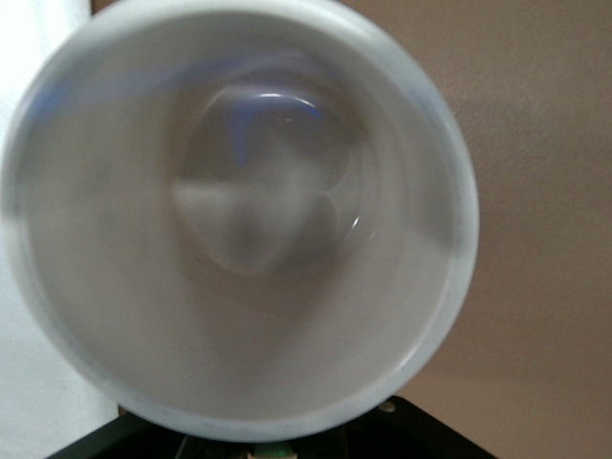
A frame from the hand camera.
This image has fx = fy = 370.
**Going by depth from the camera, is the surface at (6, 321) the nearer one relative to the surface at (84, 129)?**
no

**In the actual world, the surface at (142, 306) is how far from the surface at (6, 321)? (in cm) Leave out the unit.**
15.5

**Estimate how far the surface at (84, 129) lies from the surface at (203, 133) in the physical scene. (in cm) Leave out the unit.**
6.8

